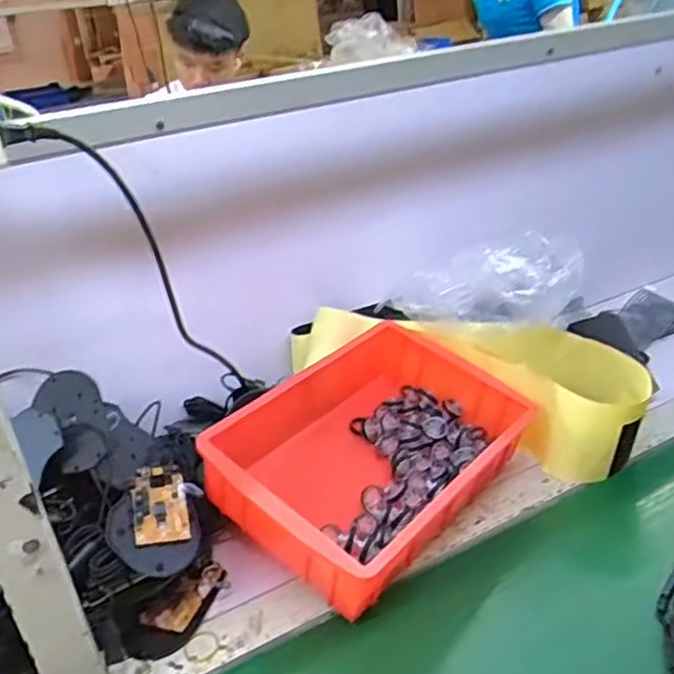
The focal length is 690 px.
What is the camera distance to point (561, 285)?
0.758 metres

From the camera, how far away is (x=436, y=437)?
723mm

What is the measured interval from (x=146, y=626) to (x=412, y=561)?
0.786 feet

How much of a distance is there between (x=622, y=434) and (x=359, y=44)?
2.446 meters

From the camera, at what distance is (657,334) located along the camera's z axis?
3.123 ft

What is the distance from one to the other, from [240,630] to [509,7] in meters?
2.342

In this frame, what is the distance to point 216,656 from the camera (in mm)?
563

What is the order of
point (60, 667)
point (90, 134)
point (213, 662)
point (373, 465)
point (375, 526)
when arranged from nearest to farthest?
point (60, 667) < point (213, 662) < point (375, 526) < point (373, 465) < point (90, 134)

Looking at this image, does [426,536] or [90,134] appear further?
[90,134]

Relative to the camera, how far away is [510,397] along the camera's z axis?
0.711 metres

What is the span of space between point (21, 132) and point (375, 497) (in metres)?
0.433

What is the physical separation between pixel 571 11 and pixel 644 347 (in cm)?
166.6

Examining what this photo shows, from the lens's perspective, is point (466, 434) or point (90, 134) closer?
point (466, 434)

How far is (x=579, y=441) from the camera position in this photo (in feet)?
2.216

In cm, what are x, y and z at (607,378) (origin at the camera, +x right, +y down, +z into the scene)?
(28.2, 4.4, 71.7)

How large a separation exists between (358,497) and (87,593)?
250 millimetres

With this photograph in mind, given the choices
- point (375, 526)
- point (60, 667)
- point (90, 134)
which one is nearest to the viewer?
point (60, 667)

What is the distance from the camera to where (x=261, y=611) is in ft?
1.951

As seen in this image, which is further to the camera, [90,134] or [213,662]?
[90,134]

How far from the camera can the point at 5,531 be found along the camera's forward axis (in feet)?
1.442

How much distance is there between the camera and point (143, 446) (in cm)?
66.5

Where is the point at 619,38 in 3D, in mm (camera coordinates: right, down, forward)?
(504, -535, 1231)

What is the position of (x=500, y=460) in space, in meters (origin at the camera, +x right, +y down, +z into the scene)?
(0.168, 0.126, 0.705)
